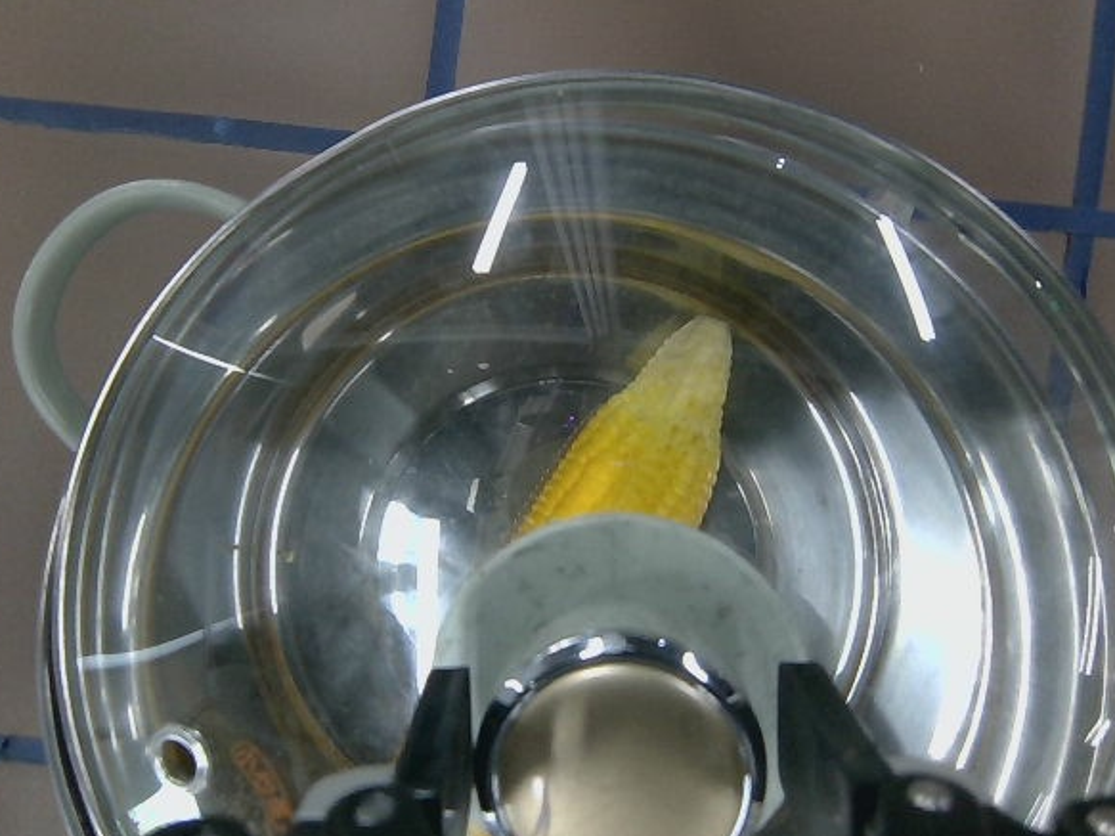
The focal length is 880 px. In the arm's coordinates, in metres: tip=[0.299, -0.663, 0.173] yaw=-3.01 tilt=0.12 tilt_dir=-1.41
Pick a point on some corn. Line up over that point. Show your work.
Corn: pixel (643, 458)
Going straight down, the gripper lands at: (624, 716)
Gap right in the image ≈ 0.012 m
Gap up in the image ≈ 0.043 m
Image right, in the arm's axes = (cos(yaw), sin(yaw)) = (cos(-3.01), sin(-3.01)) = (-0.991, -0.131)
Image up, in the arm's axes = (-sin(yaw), cos(yaw)) = (0.131, -0.991)
Move = gap right × image right + gap up × image up = 0.012 × (-0.991, -0.131) + 0.043 × (0.131, -0.991) = (-0.006, -0.044) m
Target = tip + move = (0.299, -0.663) + (-0.006, -0.044) = (0.293, -0.707) m
Distance to move = √((-0.006)² + (-0.044)²) = 0.044 m
Lined up to begin with (within 0.02 m)? 0.044 ≥ 0.02, so no
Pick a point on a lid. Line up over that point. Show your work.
Lid: pixel (343, 408)
Going straight down, the gripper lands at: (624, 716)
Gap right in the image ≈ -0.074 m
Gap up in the image ≈ 0.057 m
Image right, in the arm's axes = (cos(yaw), sin(yaw)) = (cos(-3.01), sin(-3.01)) = (-0.991, -0.131)
Image up, in the arm's axes = (-sin(yaw), cos(yaw)) = (0.131, -0.991)
Move = gap right × image right + gap up × image up = -0.074 × (-0.991, -0.131) + 0.057 × (0.131, -0.991) = (0.081, -0.047) m
Target = tip + move = (0.299, -0.663) + (0.081, -0.047) = (0.380, -0.710) m
Distance to move = √(0.081² + (-0.047)²) = 0.094 m
Lined up to begin with (within 0.02 m)? 0.094 ≥ 0.02, so no
